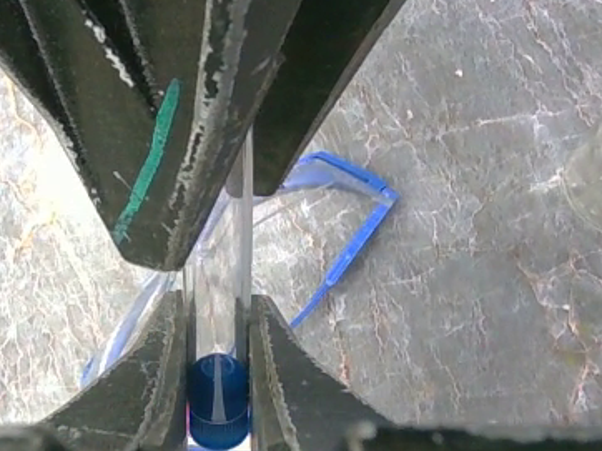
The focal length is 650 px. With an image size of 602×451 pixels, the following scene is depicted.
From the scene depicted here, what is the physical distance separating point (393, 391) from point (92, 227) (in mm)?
142

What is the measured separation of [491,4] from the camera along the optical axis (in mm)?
275

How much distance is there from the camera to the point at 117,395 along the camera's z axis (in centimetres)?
8.8

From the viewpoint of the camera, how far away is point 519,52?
271mm

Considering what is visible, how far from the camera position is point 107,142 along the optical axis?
3.75 inches

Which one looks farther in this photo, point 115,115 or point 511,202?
point 511,202

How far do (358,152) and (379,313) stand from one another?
66 millimetres

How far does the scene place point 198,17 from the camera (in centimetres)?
7.0

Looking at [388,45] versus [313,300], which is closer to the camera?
[313,300]

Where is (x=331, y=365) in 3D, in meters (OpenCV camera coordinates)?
(0.012, 0.055, 0.257)

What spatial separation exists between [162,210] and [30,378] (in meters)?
0.206

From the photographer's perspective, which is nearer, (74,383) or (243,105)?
(243,105)

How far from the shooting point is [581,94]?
10.44 inches

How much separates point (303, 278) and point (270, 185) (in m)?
0.143

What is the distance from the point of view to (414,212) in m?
0.264

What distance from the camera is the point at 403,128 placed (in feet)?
0.886

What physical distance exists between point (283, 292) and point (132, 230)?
0.162 metres

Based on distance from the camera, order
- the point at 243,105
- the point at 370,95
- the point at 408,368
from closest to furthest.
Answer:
the point at 243,105 → the point at 408,368 → the point at 370,95

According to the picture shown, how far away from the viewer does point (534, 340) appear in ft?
0.824

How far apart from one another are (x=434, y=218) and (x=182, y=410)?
0.186 m

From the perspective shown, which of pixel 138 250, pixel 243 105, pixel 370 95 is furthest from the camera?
pixel 370 95

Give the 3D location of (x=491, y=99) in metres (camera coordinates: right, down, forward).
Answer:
(0.075, -0.050, 0.269)

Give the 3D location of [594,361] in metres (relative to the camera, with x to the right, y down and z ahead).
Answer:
(0.106, 0.050, 0.248)
